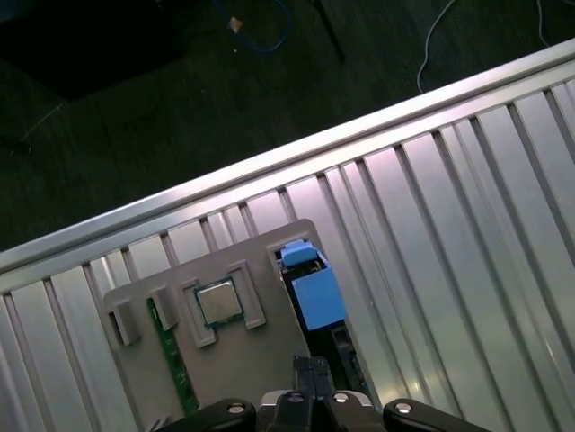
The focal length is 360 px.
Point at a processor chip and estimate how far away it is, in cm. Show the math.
Location: (216, 303)
Endpoints: (213, 284), (225, 321)
Size in pixels = √((225 - 213)² + (321 - 284)²) = 39 px
Real size ≈ 3.4 cm
Depth = focal length · real size / size in pixels = 360 · 3.4 / 39 = 31.4 cm
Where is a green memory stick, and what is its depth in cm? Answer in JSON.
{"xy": [172, 354], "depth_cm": 30.3}
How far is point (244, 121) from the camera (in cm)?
116.8
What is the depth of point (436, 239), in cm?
33.6
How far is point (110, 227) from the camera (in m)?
0.34
